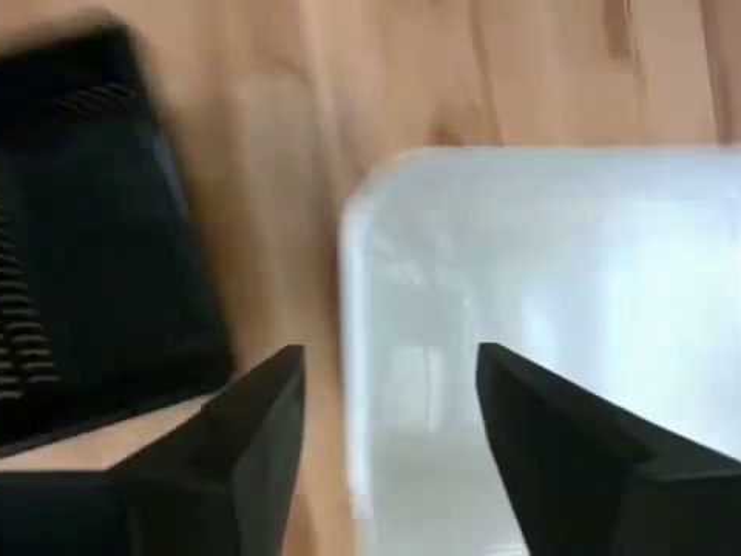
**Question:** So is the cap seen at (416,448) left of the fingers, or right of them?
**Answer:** I'd need a view that shows the cap, and this one doesn't.

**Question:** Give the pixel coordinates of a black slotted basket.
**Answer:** (25,246)

